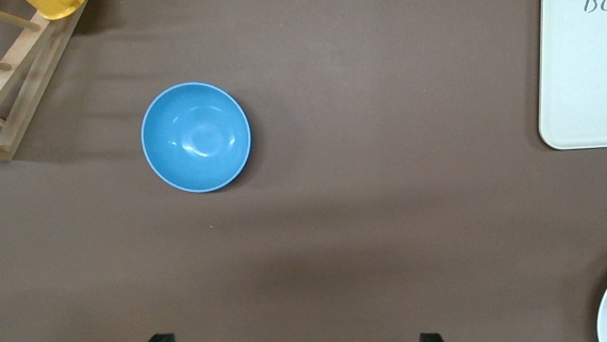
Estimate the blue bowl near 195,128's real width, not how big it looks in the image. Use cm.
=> 13 cm
